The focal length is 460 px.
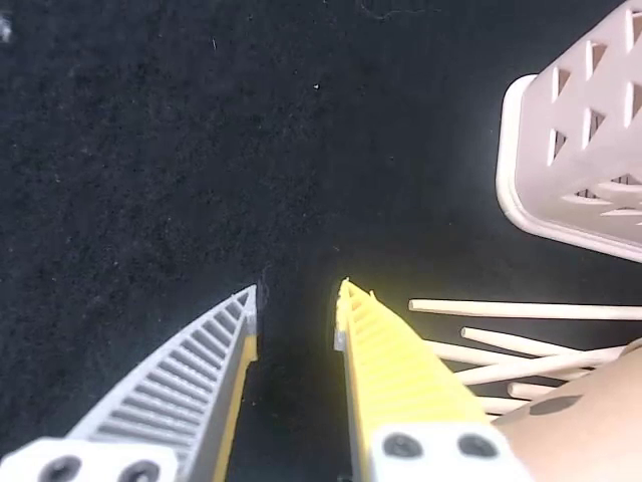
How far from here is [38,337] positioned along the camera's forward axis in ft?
0.459

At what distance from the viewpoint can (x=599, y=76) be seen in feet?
0.447

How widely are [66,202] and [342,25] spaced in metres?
0.124

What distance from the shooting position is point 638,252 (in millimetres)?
186

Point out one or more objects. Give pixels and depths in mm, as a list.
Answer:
- basket (562,151): 149 mm

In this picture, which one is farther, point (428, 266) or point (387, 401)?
point (428, 266)

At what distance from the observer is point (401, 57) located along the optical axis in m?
0.188

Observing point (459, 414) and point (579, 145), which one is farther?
point (579, 145)

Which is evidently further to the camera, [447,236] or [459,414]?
[447,236]

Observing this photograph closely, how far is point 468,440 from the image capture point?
0.255 feet

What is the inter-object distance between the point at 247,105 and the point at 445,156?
0.080 m

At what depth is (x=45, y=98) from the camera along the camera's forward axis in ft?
0.508

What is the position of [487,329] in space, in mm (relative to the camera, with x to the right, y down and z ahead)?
(66, 35, 170)

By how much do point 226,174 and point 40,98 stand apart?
0.217 ft

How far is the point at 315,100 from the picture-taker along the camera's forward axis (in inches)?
6.93

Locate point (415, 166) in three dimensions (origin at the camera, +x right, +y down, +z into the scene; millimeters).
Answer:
(42, -27, 179)

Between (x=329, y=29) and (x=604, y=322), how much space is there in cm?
16.0

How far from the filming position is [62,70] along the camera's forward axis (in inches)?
6.22
